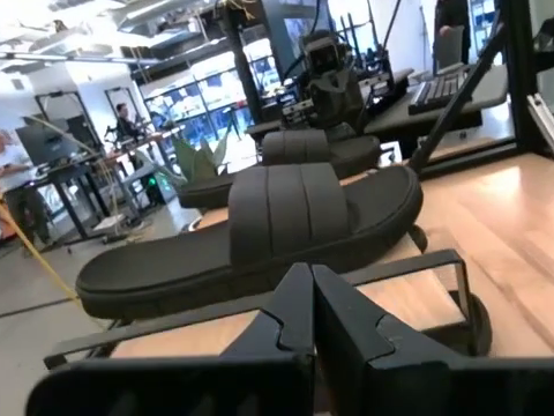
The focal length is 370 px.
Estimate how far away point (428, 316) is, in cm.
19.1
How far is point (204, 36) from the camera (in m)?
4.81
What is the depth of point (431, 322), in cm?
18.8
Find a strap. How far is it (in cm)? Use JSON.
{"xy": [292, 146], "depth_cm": 41.2}
